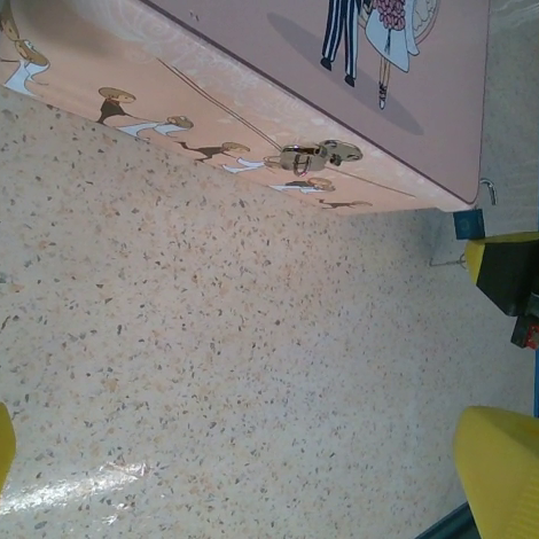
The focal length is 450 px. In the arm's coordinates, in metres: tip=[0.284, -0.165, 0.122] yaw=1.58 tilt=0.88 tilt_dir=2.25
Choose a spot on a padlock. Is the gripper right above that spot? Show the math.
Padlock: at (468, 223)
Where the gripper would land: (38, 355)
Gap right in the image ≈ 0.332 m
Gap up in the image ≈ 0.075 m
Image right, in the arm's axes = (cos(yaw), sin(yaw)) = (cos(1.58), sin(1.58)) = (-0.009, 1.000)
Image up, in the arm's axes = (-sin(yaw), cos(yaw)) = (-1.000, -0.009)
Move = gap right × image right + gap up × image up = 0.332 × (-0.009, 1.000) + 0.075 × (-1.000, -0.009) = (-0.078, 0.331) m
New position = tip + move = (0.284, -0.165) + (-0.078, 0.331) = (0.206, 0.166) m
Length of the move = √((-0.078)² + 0.331²) = 0.340 m
Lined up (within 0.02 m)? 0.340 ≥ 0.02, so no
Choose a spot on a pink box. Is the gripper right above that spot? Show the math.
Pink box: at (237, 70)
Where the gripper would land: (38, 355)
Gap right in the image ≈ 0.027 m
Gap up in the image ≈ 0.094 m
Image right, in the arm's axes = (cos(yaw), sin(yaw)) = (cos(1.58), sin(1.58)) = (-0.009, 1.000)
Image up, in the arm's axes = (-sin(yaw), cos(yaw)) = (-1.000, -0.009)
Move = gap right × image right + gap up × image up = 0.027 × (-0.009, 1.000) + 0.094 × (-1.000, -0.009) = (-0.094, 0.026) m
New position = tip + move = (0.284, -0.165) + (-0.094, 0.026) = (0.190, -0.139) m
Length of the move = √((-0.094)² + 0.026²) = 0.098 m
Lined up (within 0.02 m)? 0.098 ≥ 0.02, so no
